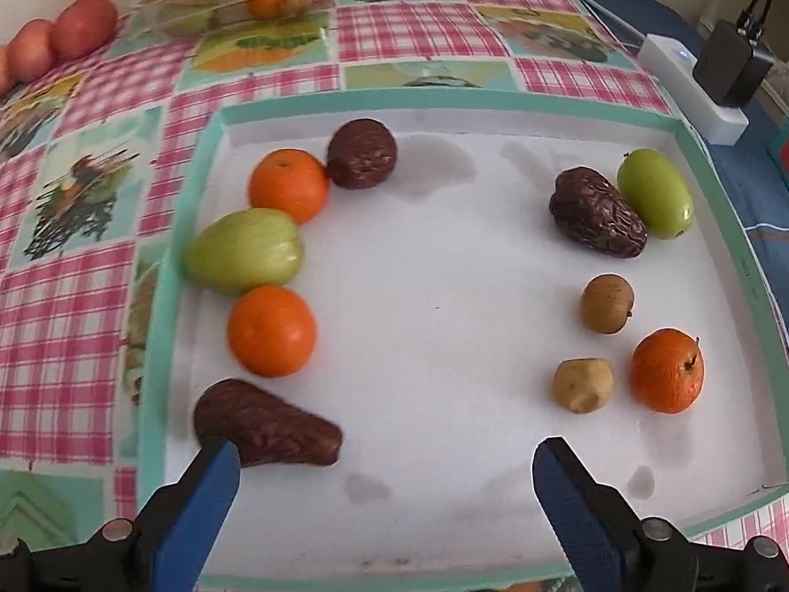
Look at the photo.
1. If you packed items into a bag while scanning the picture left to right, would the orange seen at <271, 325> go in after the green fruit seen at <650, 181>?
no
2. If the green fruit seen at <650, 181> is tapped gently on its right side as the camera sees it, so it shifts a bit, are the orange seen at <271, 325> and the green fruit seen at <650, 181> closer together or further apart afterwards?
closer together
